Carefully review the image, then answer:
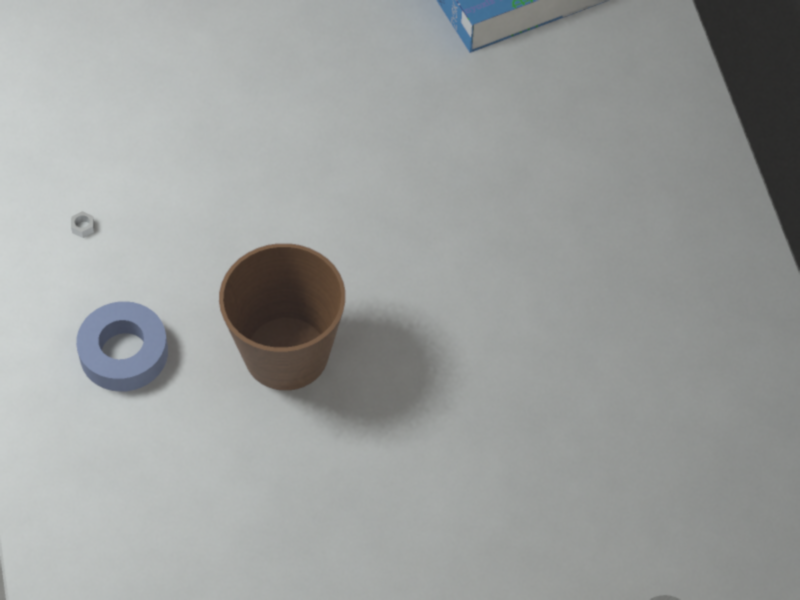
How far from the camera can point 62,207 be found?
4.737 feet

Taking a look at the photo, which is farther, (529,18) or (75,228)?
(529,18)

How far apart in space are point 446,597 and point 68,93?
1.656 feet

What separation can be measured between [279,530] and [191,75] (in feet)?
1.29

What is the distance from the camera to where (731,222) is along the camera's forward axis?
1445 millimetres

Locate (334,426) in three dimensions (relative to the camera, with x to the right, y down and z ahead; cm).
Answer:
(-4.6, 8.8, 135.2)

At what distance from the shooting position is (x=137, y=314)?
1375 millimetres

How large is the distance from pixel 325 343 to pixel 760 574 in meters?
0.33

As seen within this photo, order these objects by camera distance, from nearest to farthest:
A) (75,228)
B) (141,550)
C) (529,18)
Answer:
(141,550) < (75,228) < (529,18)

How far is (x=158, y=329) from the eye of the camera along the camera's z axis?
136.9 cm

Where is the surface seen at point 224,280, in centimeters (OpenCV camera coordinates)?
(-12.0, -1.3, 132.1)

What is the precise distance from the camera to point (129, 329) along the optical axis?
138.3 cm

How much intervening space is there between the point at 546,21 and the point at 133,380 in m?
0.45

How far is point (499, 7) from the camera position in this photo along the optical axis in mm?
1504

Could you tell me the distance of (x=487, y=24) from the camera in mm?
1508

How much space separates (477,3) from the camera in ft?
4.94

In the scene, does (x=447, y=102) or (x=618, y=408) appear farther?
(x=447, y=102)

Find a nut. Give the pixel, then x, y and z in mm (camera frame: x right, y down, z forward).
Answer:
[79, 219], at (-237, -60, 1433)
